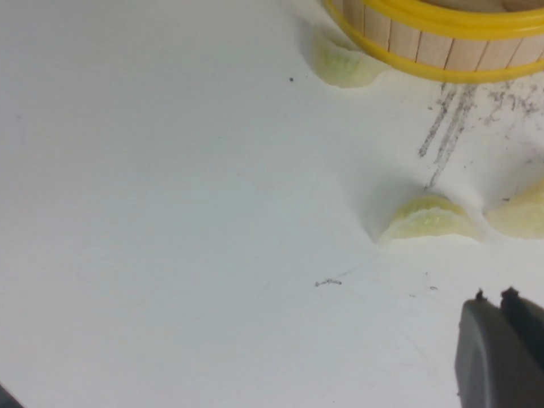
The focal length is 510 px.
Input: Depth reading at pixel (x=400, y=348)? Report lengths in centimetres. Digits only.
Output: 30.2
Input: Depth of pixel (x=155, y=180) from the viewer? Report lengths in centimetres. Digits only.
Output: 35.6
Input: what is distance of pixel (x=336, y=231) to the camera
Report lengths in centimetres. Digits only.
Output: 32.6
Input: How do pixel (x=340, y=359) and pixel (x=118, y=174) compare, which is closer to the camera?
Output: pixel (x=340, y=359)
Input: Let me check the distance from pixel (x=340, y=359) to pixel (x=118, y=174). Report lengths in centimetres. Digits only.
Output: 19.4
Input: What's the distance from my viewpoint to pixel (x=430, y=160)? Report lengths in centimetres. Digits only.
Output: 32.6
